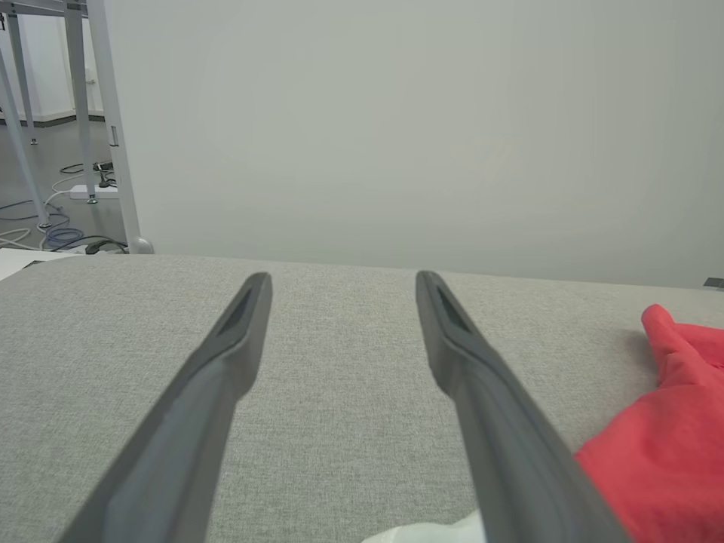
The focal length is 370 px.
In this photo, of the spot at (44, 105) and the spot at (378, 195), the one closer to the camera is the spot at (378, 195).
The estimated depth of the spot at (428, 197) from the camera is 664 mm.
In this image, the depth of the spot at (436, 91) is roughly 573 mm.
distance from the spot at (428, 197) to the spot at (378, 195) is roughly 88 mm
From the viewpoint of this photo, the spot at (347, 472) is 227 mm away.
The z-distance from the camera to the spot at (118, 361) is 271 mm.
The spot at (715, 314) lies at roughly 486 mm from the camera.
